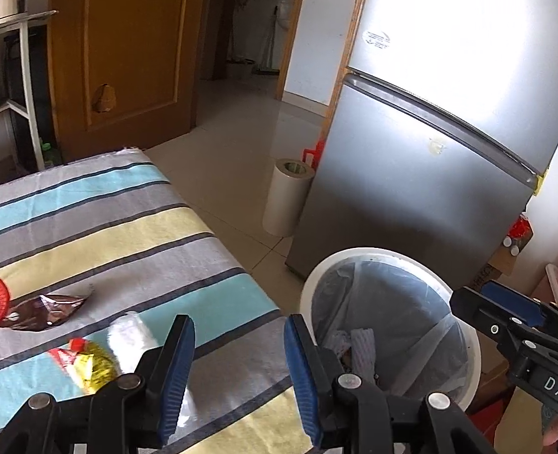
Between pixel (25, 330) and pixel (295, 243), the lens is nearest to pixel (25, 330).
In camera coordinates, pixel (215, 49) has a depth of 2.41 m.
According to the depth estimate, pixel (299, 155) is 1.64 m from the camera.
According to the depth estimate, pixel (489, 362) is 0.87 m from the camera.
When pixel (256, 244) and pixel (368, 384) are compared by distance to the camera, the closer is pixel (368, 384).
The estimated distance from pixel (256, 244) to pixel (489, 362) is 0.99 m.
